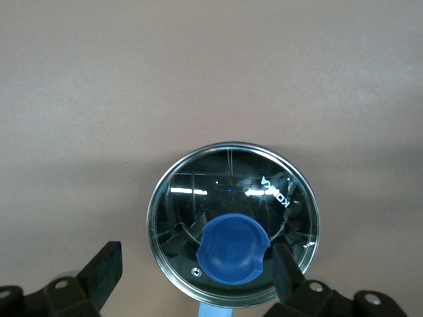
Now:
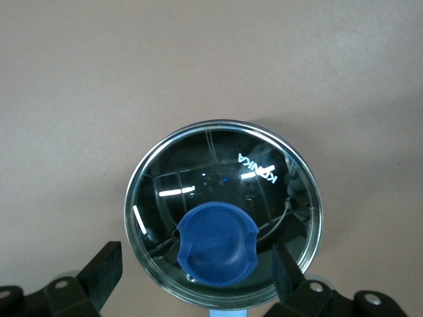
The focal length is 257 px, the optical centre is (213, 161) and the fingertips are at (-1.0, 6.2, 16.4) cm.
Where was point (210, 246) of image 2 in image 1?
[225, 249]
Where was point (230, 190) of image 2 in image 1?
[242, 203]
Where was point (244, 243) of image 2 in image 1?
[254, 252]
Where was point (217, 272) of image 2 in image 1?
[226, 272]
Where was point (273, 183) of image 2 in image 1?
[283, 206]
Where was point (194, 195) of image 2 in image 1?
[206, 199]
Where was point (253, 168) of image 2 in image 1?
[270, 190]
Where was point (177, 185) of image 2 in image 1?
[190, 185]
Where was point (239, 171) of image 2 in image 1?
[250, 187]
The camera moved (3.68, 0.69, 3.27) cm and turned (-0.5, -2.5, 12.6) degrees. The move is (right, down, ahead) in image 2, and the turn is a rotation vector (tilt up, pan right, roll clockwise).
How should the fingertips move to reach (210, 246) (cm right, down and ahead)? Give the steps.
Match in image 1: (225, 249)
Lens distortion: small
With the camera's turn undone = (225, 249) rotated by (0.5, 2.5, -12.6) degrees = (255, 241)
Shift in x = 255 - 210 = 45 px
Pixels from centre = 255 - 213 = 42 px
Depth = (focal length * move right - pixels from centre * move ahead) / shift = (257 * 3.68 - 42 * 3.27) / 45 = (945.76 - 137.34) / 45 = 808.42 / 45 = 18.0 cm
Right of the camera = (x - centre x) * depth / focal length = (210 - 213) * 18.0 / 257 = -0.2 cm
Down from the camera = (y - centre y) * depth / focal length = (246 - 161) * 18.0 / 257 = 6.0 cm
Offset = (right, down, depth) - fingertips = (-0.2, 6.0, 18.0) - (-1.0, 6.2, 16.4) = (0.8, -0.2, 1.6) cm
Between the fingers? no
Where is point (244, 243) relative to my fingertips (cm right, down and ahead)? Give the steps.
Match in image 1: (254, 252)
Lens distortion: small
With the camera's turn undone = (254, 252) rotated by (0.5, 2.5, -12.6) degrees = (284, 238)
Shift in x = 284 - 244 = 40 px
Pixels from centre = 284 - 213 = 71 px
Depth = (focal length * move right - pixels from centre * move ahead) / shift = (257 * 3.68 - 71 * 3.27) / 40 = (945.76 - 232.17) / 40 = 713.59 / 40 = 17.8 cm
Right of the camera = (x - centre x) * depth / focal length = (244 - 213) * 17.8 / 257 = 2.1 cm
Down from the camera = (y - centre y) * depth / focal length = (243 - 161) * 17.8 / 257 = 5.7 cm
Offset = (right, down, depth) - fingertips = (2.1, 5.7, 17.8) - (-1.0, 6.2, 16.4) = (3.1, -0.5, 1.4) cm
Between the fingers? no
